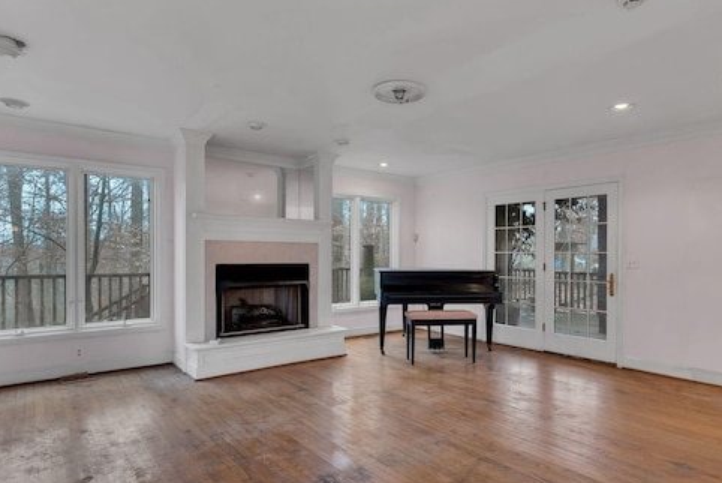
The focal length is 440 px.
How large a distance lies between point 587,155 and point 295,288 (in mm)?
3836

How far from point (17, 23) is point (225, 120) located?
6.10 feet

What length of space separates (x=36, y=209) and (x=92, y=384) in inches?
70.4

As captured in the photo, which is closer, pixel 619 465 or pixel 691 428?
pixel 619 465

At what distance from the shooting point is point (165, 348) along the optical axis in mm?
5192

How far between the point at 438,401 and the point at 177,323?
3074 millimetres

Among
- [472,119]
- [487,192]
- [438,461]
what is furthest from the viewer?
[487,192]

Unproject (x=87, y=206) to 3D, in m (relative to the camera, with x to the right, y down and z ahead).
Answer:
(-2.78, -0.35, 4.88)

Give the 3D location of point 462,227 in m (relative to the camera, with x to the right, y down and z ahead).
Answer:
(1.55, -0.21, 6.61)

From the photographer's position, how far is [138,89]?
3.58 meters

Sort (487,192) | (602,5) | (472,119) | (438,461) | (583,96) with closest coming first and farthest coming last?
(602,5) → (438,461) → (583,96) → (472,119) → (487,192)

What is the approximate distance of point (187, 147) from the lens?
15.8 ft

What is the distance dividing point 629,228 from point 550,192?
3.54ft

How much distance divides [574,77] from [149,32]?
8.90 ft

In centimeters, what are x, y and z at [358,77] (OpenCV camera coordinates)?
(0, -116, 322)

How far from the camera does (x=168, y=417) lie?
3518 mm

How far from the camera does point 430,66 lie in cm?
296

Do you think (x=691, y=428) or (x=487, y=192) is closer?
(x=691, y=428)

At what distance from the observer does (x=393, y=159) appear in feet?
19.8

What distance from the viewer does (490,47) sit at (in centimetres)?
264

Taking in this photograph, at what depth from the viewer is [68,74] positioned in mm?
3329

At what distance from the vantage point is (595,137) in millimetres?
4595

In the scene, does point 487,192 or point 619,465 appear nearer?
point 619,465
